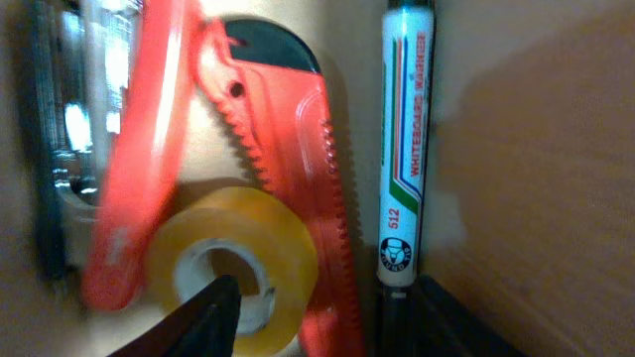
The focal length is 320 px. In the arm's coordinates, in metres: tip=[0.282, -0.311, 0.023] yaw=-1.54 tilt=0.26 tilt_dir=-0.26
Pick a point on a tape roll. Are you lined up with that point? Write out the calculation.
Tape roll: pixel (239, 222)
Going straight down, the gripper lands at: (315, 281)
Gap right in the image: about -0.022 m
Gap up in the image: about 0.021 m
Image right, in the arm's axes = (cos(yaw), sin(yaw)) = (cos(-1.54), sin(-1.54)) = (0.031, -1.000)
Image up, in the arm's axes = (-sin(yaw), cos(yaw)) = (1.000, 0.031)
Move = gap right * image right + gap up * image up = -0.022 * (0.031, -1.000) + 0.021 * (1.000, 0.031) = (0.020, 0.023) m
New position = tip + move = (0.282, -0.311) + (0.020, 0.023) = (0.302, -0.288) m
Length of the move = sqrt(0.020^2 + 0.023^2) = 0.030 m
Lined up (within 0.02 m)? 0.030 >= 0.02, so no
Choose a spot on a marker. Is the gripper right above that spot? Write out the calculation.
Marker: pixel (409, 18)
Going straight down, the gripper lands at: (315, 281)
Gap right in the image: about 0.028 m
Gap up in the image: about 0.080 m
Image right, in the arm's axes = (cos(yaw), sin(yaw)) = (cos(-1.54), sin(-1.54)) = (0.031, -1.000)
Image up, in the arm's axes = (-sin(yaw), cos(yaw)) = (1.000, 0.031)
Move = gap right * image right + gap up * image up = 0.028 * (0.031, -1.000) + 0.080 * (1.000, 0.031) = (0.081, -0.026) m
New position = tip + move = (0.282, -0.311) + (0.081, -0.026) = (0.363, -0.337) m
Length of the move = sqrt(0.081^2 + (-0.026)^2) = 0.085 m
Lined up (within 0.02 m)? 0.085 >= 0.02, so no
